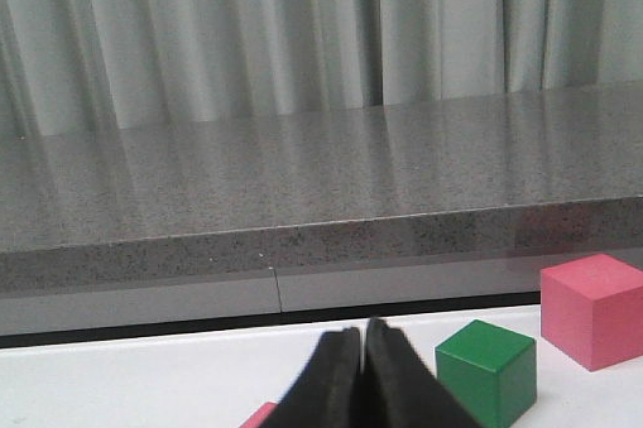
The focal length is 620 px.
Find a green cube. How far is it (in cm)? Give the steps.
Location: (484, 361)
Edges: (459, 331), (529, 405)
Size in pixels = sqrt((529 - 459)**2 + (405 - 331)**2) = 102 px
Real size ~ 6.7 cm
Distance from the camera = focal length * real size / size in pixels = 620 * 6.7 / 102 = 40.7 cm
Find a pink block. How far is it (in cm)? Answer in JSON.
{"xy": [600, 303], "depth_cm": 43.9}
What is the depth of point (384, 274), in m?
0.561
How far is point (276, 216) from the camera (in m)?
0.561
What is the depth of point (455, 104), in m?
1.039
